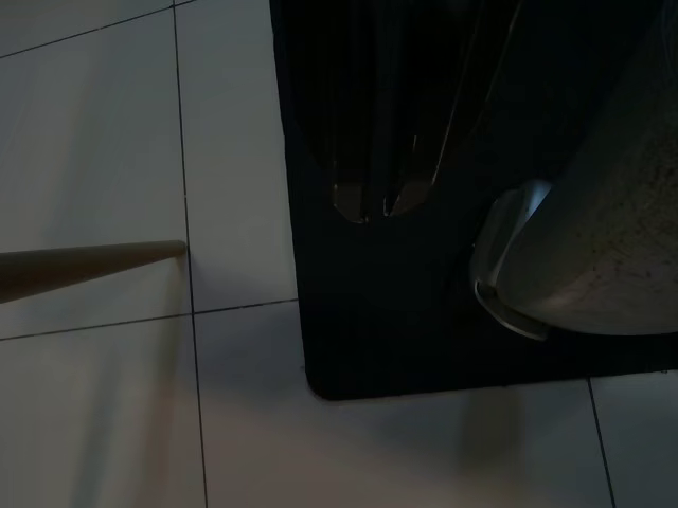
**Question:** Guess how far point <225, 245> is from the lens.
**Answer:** 63.8 cm

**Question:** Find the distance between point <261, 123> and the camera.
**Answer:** 65.2 cm

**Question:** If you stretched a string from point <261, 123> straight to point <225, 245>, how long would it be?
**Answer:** 19.8 cm

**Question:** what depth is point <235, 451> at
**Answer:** 59.8 cm

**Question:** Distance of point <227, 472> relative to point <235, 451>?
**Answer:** 3.3 cm

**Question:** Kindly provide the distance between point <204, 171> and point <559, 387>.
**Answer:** 59.3 cm

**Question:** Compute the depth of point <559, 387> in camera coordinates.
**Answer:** 53.0 cm

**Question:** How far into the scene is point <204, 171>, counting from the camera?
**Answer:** 66.1 cm

